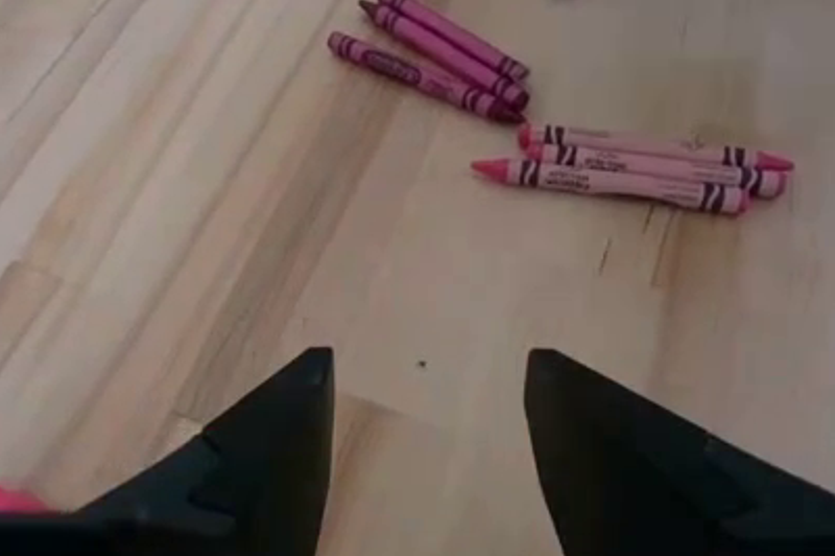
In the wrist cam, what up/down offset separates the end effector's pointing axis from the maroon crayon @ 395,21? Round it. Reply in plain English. The gripper's vertical error to the maroon crayon @ 395,21, expressed in its own frame, is 5 cm up.
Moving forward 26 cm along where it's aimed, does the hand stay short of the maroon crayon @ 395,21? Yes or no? No.
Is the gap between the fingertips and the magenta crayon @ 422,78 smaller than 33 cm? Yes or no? Yes.
